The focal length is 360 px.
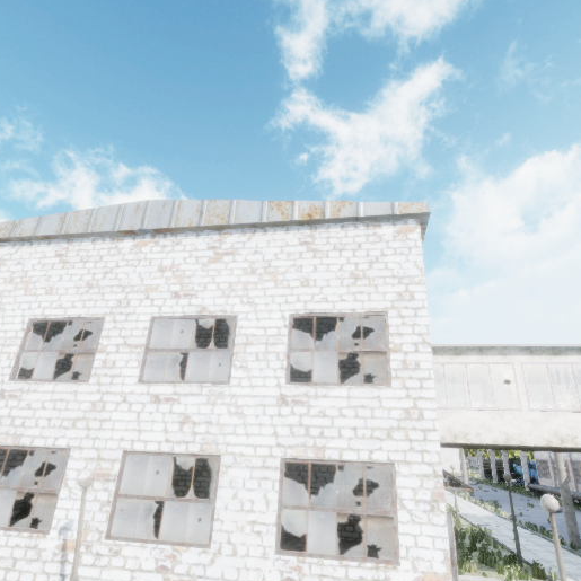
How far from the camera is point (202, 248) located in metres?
12.4

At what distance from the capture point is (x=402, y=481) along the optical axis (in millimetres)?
8422

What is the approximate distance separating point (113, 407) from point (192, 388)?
7.99 ft

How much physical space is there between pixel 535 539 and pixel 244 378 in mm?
20309

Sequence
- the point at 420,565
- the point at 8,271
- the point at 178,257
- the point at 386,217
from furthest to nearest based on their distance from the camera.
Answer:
the point at 8,271, the point at 178,257, the point at 386,217, the point at 420,565

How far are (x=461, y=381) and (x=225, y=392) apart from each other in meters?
10.1

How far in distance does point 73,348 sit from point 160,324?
15.8ft

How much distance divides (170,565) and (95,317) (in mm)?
7621

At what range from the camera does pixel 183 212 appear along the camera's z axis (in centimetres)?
1285

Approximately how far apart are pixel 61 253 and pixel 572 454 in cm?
4728

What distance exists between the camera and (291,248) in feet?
38.5

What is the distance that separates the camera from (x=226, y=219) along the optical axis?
12.4 metres

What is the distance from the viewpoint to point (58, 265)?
13.4 meters

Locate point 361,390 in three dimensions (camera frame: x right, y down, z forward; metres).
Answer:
(1.91, 2.70, 9.48)

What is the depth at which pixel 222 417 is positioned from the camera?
9.93 meters

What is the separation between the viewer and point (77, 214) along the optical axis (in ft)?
45.3

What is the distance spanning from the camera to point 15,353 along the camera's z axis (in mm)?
12179

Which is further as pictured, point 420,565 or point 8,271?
point 8,271

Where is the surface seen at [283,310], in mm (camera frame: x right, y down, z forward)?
(-185, 628, 10889)

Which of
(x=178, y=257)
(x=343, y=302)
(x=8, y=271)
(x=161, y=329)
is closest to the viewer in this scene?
(x=343, y=302)

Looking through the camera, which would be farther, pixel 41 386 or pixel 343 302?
pixel 41 386

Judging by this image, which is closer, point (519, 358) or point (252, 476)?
point (252, 476)

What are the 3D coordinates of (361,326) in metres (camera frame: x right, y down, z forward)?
(3.97, 2.02, 19.76)
